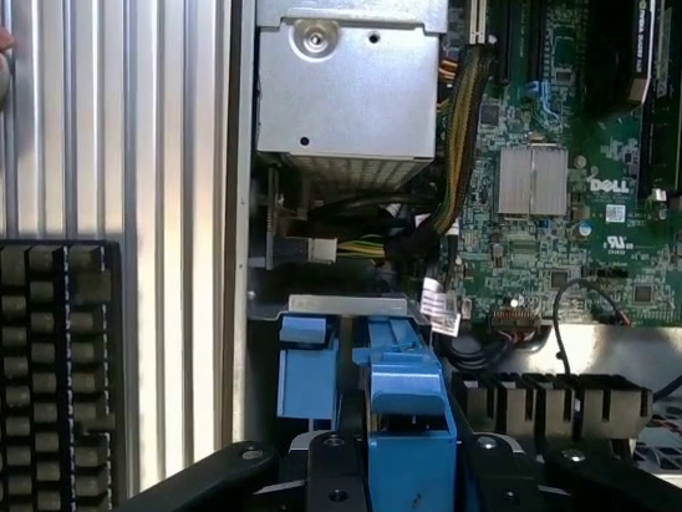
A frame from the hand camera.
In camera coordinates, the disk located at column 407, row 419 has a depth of 11.9 centimeters.
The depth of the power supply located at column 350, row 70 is 17.1 centimeters.
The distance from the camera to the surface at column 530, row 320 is 31.8 centimeters.
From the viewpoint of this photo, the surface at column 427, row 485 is 11.1 centimeters away.
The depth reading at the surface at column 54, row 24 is 34.0 centimeters.
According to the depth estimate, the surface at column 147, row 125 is 34.3 centimeters from the camera.
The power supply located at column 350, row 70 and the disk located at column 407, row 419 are 11.8 centimeters apart.
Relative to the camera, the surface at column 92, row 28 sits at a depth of 34.0 centimeters.
